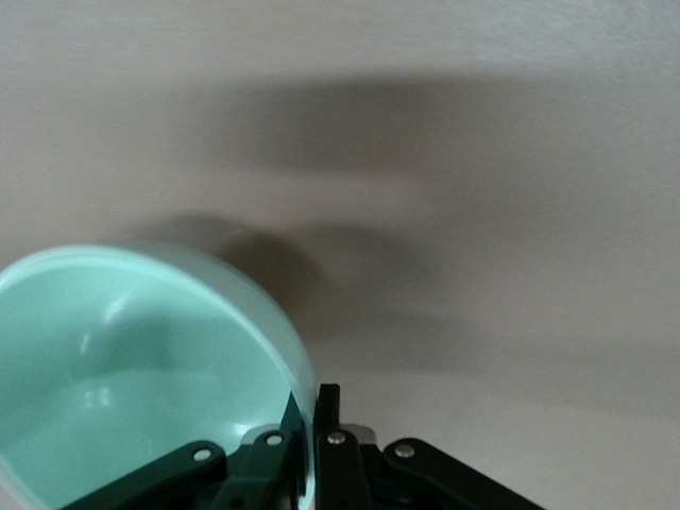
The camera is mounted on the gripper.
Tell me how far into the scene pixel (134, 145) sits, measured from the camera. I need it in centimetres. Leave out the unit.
17.8
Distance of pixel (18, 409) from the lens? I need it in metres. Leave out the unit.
0.149
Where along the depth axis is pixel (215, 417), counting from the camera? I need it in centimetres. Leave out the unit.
18.9
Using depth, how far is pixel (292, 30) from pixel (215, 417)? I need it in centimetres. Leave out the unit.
16.5
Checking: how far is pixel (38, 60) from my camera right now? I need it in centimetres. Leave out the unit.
17.4
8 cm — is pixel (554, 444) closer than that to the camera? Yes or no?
no
